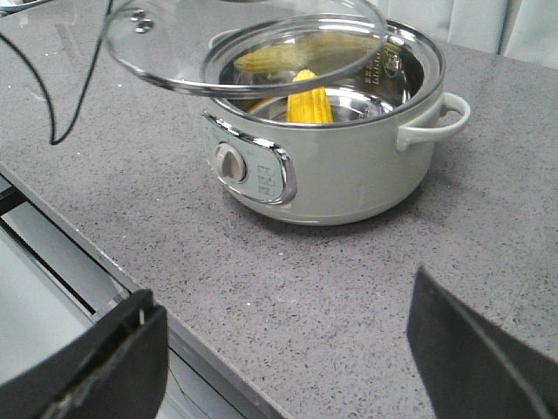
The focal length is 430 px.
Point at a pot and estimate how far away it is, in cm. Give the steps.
Position in the image: (340, 172)
Edges: (225, 186), (443, 91)
Apparent span = √((443 - 225)² + (186 - 91)²) = 238 px
Actual span ≈ 21.9 cm
Depth = focal length × actual span / apparent span = 430 × 21.9 / 238 = 39.6 cm
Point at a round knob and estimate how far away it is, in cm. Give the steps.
Position in the image: (229, 161)
Edges: (219, 144), (238, 181)
Apparent span = √((238 - 219)² + (181 - 144)²) = 42 px
Actual span ≈ 3.9 cm
Depth = focal length × actual span / apparent span = 430 × 3.9 / 42 = 39.9 cm
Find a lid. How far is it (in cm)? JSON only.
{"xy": [218, 48], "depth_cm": 46.3}
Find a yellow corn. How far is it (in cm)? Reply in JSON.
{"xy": [309, 106], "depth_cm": 45.1}
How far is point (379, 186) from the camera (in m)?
0.394
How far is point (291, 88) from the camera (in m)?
0.367
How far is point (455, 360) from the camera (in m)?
0.089
